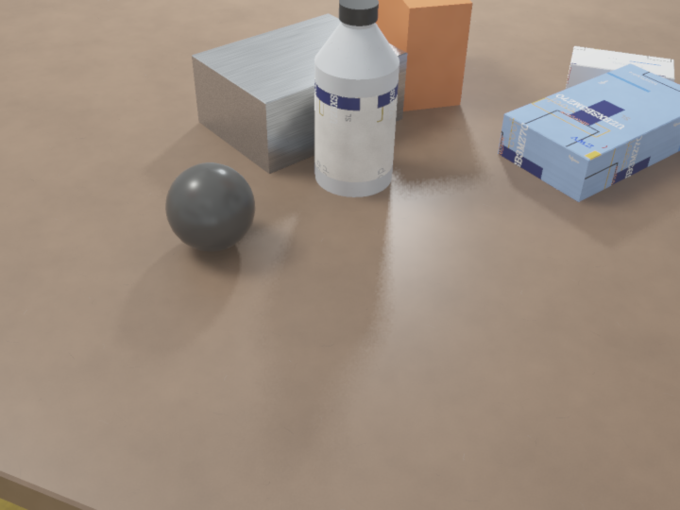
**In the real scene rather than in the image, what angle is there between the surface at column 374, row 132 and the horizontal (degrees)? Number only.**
90

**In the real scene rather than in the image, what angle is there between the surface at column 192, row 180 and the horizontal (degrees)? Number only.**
24

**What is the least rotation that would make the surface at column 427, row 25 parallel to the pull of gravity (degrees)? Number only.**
0

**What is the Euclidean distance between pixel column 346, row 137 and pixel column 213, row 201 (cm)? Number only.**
13.0

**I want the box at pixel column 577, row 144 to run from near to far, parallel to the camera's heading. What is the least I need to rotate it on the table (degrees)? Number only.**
53

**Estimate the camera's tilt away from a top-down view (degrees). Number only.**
51

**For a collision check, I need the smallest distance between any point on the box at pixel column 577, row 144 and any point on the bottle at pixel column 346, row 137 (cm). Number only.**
10.4

